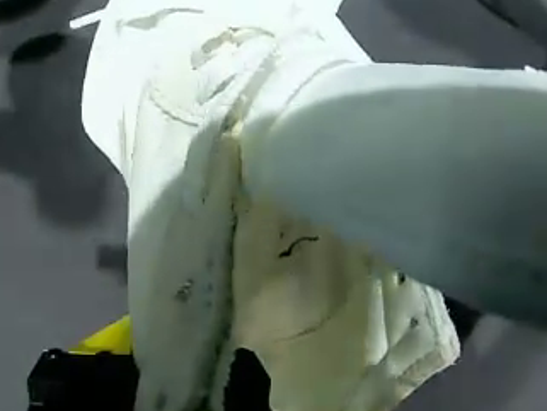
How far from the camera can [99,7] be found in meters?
0.236

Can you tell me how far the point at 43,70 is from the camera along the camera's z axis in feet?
0.737

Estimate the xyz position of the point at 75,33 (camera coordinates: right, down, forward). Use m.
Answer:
(-0.149, -0.139, 0.231)

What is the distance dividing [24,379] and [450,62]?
44.9cm

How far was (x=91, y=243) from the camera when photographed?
0.738ft

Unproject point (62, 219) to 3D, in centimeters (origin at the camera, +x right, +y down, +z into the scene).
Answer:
(-14.7, 1.1, 22.2)

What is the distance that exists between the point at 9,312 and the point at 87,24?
240mm

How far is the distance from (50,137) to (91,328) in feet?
0.476

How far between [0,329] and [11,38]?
248mm

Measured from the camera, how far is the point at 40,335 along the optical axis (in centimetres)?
21.3

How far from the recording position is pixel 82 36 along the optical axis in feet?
0.761

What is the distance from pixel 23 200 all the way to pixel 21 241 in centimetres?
3.1

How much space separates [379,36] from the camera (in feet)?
0.898

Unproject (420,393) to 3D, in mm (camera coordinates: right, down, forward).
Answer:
(138, 157, 264)

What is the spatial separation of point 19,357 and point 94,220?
0.129 metres

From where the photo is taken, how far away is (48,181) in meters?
0.221

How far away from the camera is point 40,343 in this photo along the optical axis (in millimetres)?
213

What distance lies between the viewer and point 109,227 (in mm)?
228
